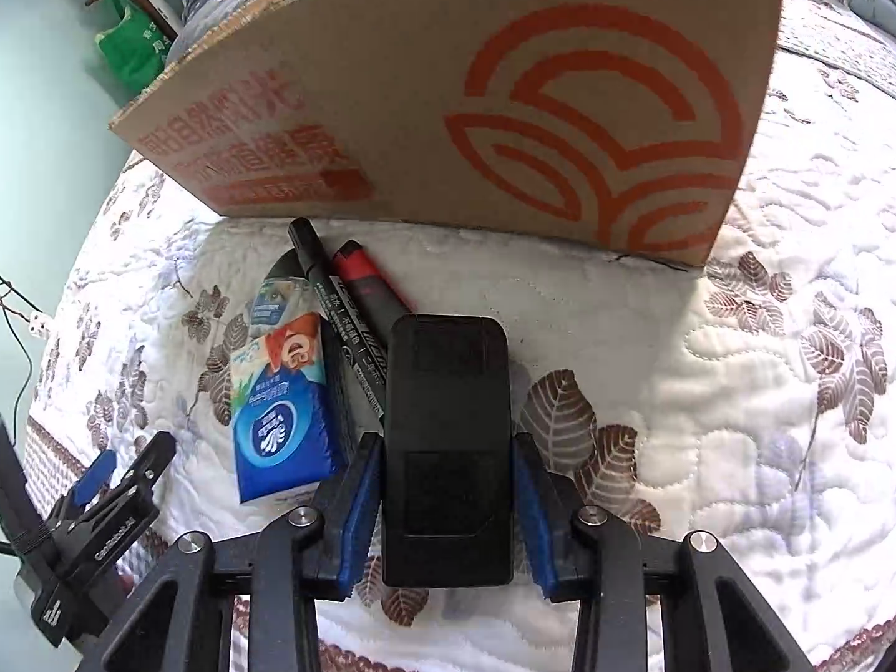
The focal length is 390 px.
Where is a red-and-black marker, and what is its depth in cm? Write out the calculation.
Location: (367, 279)
Edge pixels: (356, 302), (387, 278)
Span in the image = √((387 − 356)² + (302 − 278)²) = 39 px
Physical span ≈ 1.8 cm
Distance from the camera = focal length × physical span / span in the image = 390 × 1.8 / 39 = 18.0 cm
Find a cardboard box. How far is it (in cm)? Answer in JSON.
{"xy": [449, 96], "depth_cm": 9.8}
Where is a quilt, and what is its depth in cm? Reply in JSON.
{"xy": [760, 357], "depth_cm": 10.9}
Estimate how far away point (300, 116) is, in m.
0.123
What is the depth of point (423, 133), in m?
0.118
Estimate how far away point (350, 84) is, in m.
0.101
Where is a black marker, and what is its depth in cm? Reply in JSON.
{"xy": [340, 321], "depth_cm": 15.9}
